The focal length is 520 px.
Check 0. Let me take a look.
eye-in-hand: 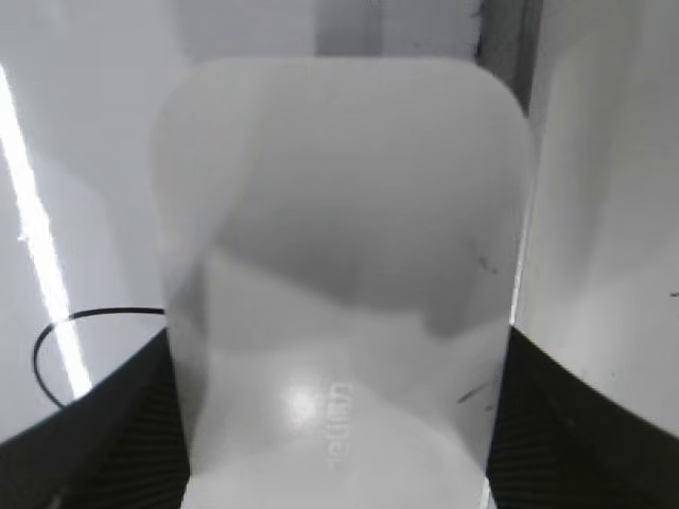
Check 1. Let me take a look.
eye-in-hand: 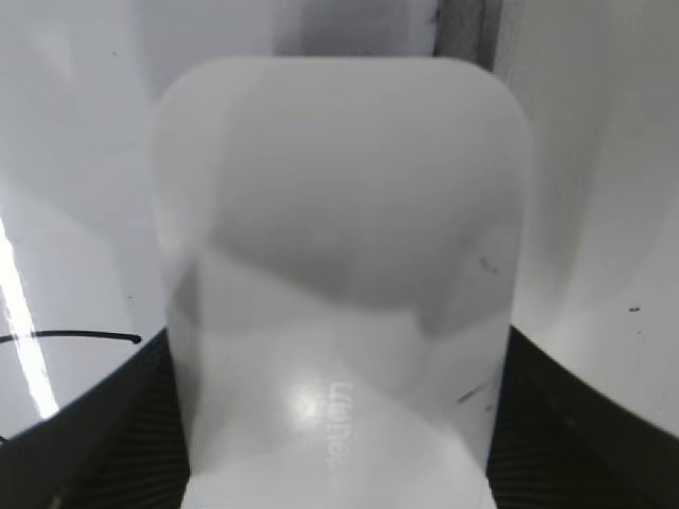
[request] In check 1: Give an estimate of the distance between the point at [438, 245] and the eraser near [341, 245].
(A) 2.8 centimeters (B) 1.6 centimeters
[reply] (B) 1.6 centimeters
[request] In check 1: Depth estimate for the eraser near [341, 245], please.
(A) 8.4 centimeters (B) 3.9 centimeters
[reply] (A) 8.4 centimeters
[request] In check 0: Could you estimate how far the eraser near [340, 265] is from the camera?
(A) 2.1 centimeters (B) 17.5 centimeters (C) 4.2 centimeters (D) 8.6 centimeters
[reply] (D) 8.6 centimeters
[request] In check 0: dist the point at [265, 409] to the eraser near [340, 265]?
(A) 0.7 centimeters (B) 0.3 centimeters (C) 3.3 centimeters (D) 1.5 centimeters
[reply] (C) 3.3 centimeters
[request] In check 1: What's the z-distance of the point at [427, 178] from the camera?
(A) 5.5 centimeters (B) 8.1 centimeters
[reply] (B) 8.1 centimeters
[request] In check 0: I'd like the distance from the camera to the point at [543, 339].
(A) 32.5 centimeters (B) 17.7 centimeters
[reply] (B) 17.7 centimeters
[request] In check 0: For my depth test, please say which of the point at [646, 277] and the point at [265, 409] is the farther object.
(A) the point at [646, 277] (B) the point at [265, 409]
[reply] (A) the point at [646, 277]
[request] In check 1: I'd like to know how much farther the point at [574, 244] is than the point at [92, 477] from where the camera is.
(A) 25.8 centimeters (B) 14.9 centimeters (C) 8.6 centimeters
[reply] (C) 8.6 centimeters
